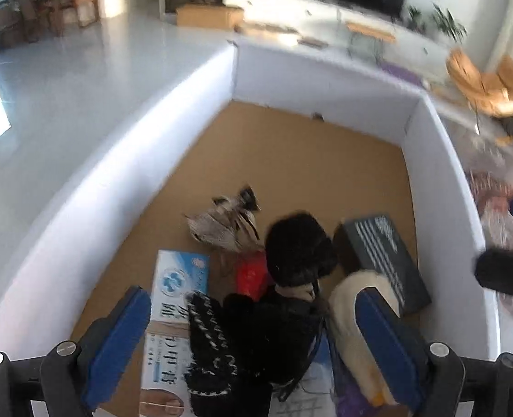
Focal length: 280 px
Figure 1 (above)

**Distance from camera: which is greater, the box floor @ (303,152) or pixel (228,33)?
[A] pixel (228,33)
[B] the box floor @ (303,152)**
A

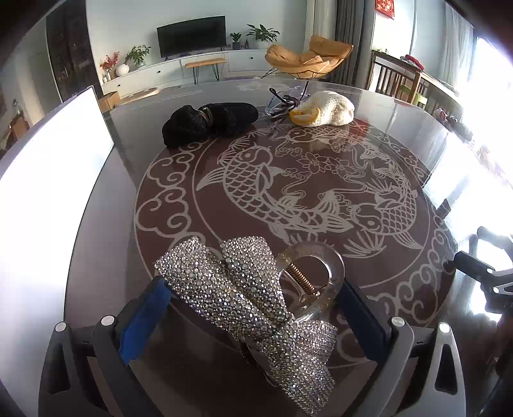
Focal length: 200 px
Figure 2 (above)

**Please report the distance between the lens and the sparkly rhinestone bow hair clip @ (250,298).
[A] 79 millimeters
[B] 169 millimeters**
A

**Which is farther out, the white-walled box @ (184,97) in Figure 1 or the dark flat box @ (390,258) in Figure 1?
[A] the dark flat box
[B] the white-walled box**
B

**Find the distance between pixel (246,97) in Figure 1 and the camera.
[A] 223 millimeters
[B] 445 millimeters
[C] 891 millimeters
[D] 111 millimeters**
B

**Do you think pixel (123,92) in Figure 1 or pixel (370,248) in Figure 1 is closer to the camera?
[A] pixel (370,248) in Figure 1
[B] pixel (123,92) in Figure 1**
A

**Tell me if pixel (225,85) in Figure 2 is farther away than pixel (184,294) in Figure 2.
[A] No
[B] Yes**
B

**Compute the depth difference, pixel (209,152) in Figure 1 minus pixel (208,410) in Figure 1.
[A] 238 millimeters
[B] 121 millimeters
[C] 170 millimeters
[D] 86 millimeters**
A

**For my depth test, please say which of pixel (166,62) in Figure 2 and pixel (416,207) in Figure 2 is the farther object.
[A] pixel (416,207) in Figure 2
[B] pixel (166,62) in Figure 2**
B

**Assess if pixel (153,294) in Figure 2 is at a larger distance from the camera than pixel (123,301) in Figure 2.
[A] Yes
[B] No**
B

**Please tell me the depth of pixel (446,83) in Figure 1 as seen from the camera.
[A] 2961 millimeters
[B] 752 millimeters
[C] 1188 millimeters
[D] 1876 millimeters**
D

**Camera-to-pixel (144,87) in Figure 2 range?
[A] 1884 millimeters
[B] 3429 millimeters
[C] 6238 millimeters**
A

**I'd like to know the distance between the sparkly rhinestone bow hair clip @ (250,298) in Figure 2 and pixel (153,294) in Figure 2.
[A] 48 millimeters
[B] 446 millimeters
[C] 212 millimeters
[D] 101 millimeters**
A

